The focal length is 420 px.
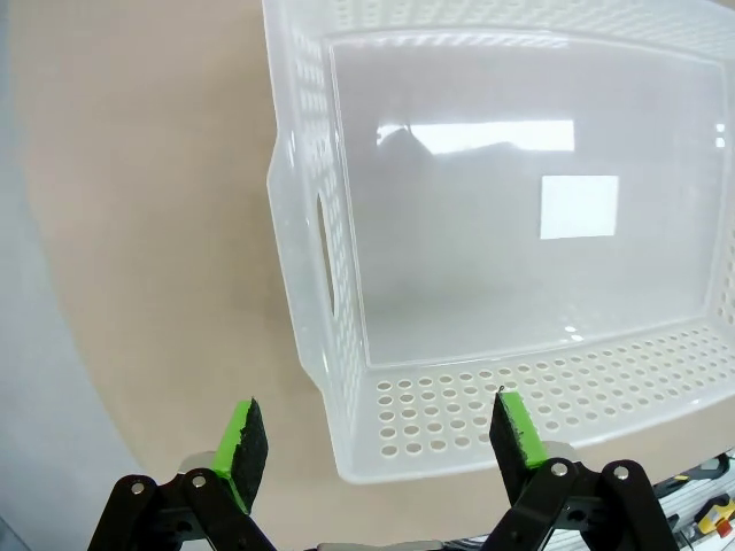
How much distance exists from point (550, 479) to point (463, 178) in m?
0.157

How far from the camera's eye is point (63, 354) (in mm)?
246

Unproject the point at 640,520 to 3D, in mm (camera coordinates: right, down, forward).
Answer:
(58, 51, 64)

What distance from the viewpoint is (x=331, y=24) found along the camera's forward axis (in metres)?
0.169

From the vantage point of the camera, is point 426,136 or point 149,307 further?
point 149,307

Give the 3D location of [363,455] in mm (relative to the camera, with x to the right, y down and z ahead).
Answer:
(-2, 85, 192)

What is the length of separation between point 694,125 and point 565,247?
0.123 m

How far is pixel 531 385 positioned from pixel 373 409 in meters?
0.092

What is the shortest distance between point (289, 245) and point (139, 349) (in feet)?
0.561

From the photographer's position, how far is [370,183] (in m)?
0.206

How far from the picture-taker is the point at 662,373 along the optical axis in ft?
0.686

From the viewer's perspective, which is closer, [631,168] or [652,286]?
[631,168]

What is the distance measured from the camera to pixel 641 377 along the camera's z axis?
211 mm

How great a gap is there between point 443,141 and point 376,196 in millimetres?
45

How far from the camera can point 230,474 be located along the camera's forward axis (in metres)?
0.094

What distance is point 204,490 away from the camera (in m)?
0.084

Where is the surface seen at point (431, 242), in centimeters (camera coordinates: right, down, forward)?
(3.4, -2.1, 21.8)

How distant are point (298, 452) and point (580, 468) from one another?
22.8 centimetres

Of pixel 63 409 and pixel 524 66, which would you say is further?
pixel 63 409

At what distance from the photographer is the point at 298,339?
6.00 inches

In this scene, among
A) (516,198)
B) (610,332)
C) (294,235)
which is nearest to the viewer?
(294,235)

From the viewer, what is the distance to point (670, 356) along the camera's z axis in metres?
0.221

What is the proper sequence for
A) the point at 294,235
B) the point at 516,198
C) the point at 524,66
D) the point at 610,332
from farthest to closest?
1. the point at 610,332
2. the point at 516,198
3. the point at 524,66
4. the point at 294,235
